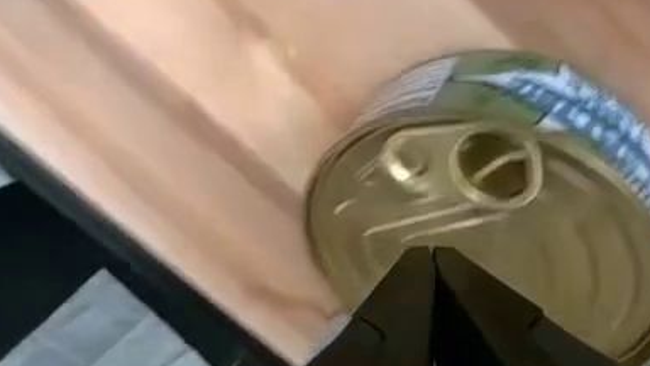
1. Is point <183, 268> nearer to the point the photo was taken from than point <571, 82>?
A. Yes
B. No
B. No
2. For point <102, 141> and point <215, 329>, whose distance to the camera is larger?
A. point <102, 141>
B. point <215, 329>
B. point <215, 329>
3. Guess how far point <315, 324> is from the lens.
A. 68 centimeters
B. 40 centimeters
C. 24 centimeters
C. 24 centimeters
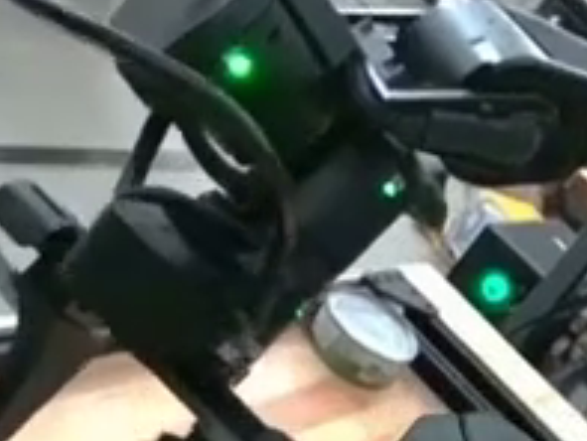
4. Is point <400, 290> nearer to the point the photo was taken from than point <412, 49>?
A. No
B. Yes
A. No
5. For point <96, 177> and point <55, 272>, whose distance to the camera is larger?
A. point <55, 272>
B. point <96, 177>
B. point <96, 177>
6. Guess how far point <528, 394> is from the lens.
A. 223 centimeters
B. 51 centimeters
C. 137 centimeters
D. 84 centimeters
D. 84 centimeters
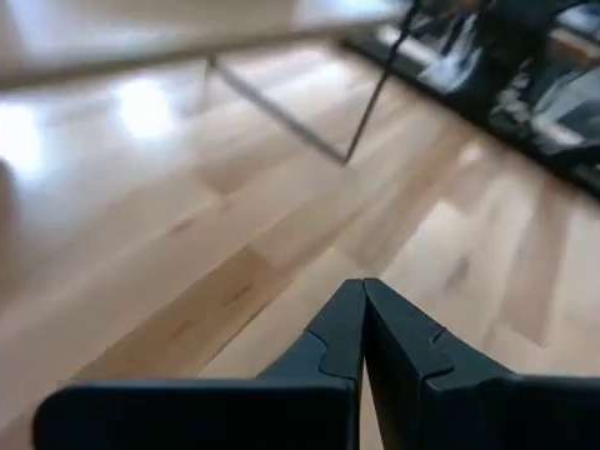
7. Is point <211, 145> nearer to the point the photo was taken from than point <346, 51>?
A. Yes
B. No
A. Yes
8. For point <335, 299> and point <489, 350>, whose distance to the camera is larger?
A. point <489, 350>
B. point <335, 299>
A. point <489, 350>
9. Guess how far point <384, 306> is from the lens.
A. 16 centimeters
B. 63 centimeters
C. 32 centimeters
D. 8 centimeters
D. 8 centimeters
